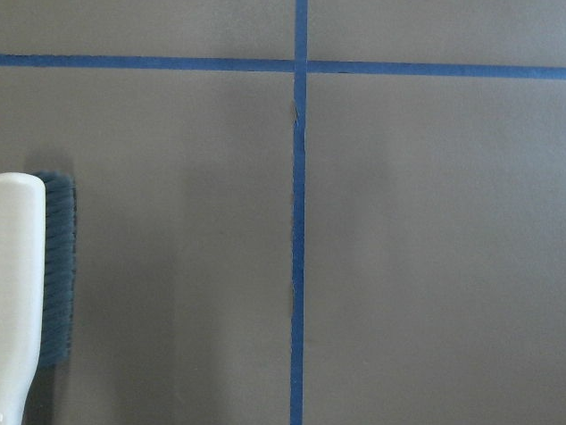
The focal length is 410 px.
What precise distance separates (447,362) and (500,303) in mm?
67

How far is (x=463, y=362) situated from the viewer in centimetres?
34.3

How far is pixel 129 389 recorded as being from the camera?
0.332 m

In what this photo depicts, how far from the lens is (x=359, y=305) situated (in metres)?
0.341

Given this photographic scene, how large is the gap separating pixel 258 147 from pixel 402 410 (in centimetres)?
24.7

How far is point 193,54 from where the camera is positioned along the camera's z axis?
0.340 m

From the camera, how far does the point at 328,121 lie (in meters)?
0.343

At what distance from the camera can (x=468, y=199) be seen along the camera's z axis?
347 mm

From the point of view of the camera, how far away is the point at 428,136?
346 mm

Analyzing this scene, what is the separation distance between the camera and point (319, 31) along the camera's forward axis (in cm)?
34.4

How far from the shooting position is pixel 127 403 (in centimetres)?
33.2

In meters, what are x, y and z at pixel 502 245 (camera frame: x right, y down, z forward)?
(0.184, 0.027, 0.347)

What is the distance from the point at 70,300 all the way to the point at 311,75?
10.52 inches

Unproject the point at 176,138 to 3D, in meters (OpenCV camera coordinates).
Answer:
(-0.087, -0.060, 0.338)

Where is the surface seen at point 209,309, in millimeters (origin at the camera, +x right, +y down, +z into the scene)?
(-60, 79, 336)

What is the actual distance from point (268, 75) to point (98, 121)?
5.64 inches

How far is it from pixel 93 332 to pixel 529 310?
1.183 ft

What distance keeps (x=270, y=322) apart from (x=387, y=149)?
0.173 m
